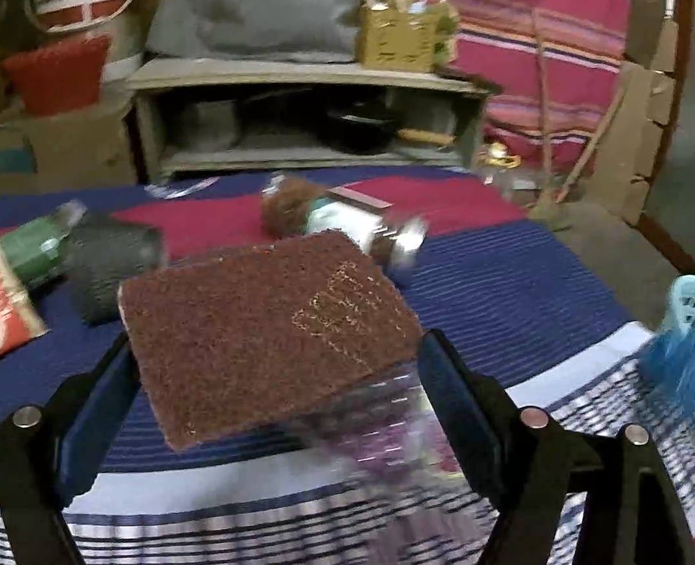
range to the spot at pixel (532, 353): 28.9 cm.
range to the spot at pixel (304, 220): 33.4 cm.
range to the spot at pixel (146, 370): 9.2 cm.
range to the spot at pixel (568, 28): 113.2 cm.
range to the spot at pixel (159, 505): 17.7 cm.
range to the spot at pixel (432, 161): 90.5 cm.
